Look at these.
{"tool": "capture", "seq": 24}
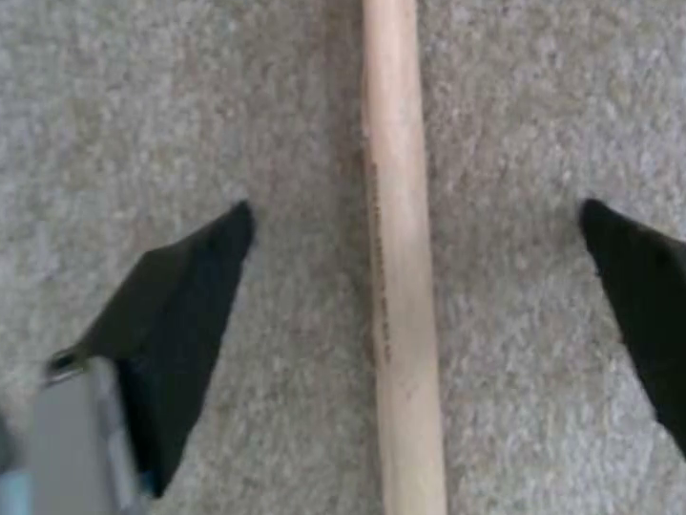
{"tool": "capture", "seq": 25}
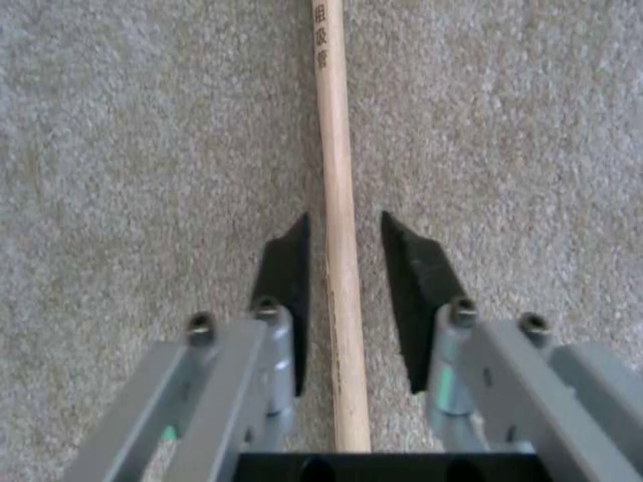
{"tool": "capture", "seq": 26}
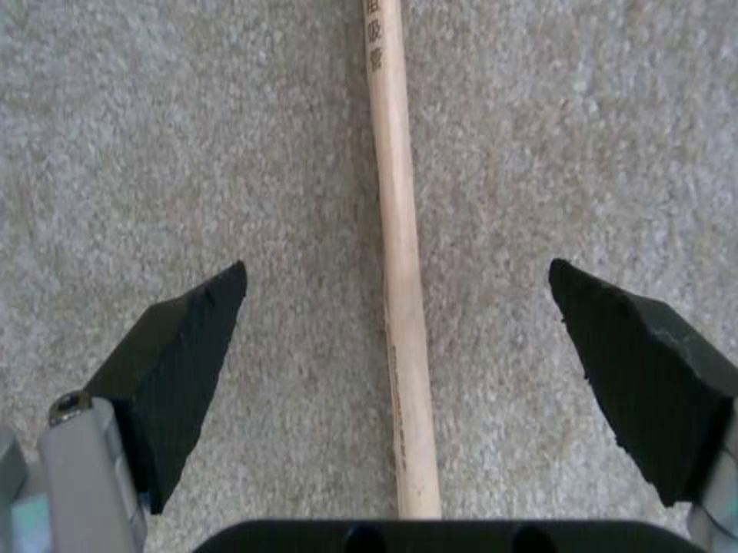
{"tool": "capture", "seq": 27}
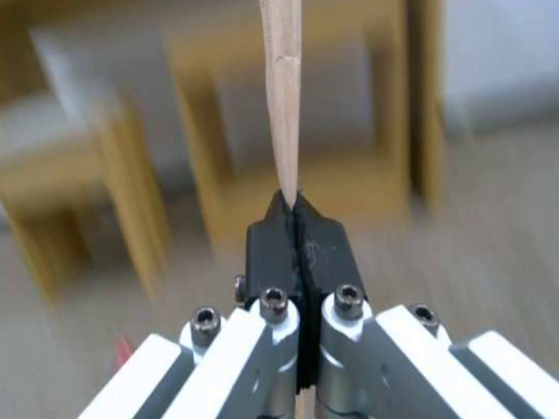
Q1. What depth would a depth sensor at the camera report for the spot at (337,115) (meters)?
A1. The camera is 1.274 m from the spot at (337,115).

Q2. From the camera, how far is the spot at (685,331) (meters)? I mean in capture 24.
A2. Its depth is about 0.085 m.

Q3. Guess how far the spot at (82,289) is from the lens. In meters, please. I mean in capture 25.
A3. Its depth is about 0.155 m.

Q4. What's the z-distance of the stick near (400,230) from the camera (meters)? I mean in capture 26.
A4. Roughly 0.134 m.

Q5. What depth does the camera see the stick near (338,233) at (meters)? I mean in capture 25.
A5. The camera is 0.146 m from the stick near (338,233).

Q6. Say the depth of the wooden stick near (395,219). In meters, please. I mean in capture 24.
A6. Maybe 0.110 m.

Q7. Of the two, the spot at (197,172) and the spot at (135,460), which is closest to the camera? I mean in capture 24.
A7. Looks like the spot at (135,460).

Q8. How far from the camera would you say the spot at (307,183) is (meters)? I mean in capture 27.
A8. The camera is 0.959 m from the spot at (307,183).

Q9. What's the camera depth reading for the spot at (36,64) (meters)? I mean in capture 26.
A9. Estimated at 0.139 m.

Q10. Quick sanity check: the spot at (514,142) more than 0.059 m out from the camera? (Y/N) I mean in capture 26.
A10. Y

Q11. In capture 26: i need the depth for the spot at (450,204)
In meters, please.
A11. The depth is 0.143 m.

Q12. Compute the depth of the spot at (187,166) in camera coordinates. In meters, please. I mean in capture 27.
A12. It's 1.430 m away.

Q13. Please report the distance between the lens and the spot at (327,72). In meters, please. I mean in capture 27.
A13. Roughly 1.223 m from the viewpoint.

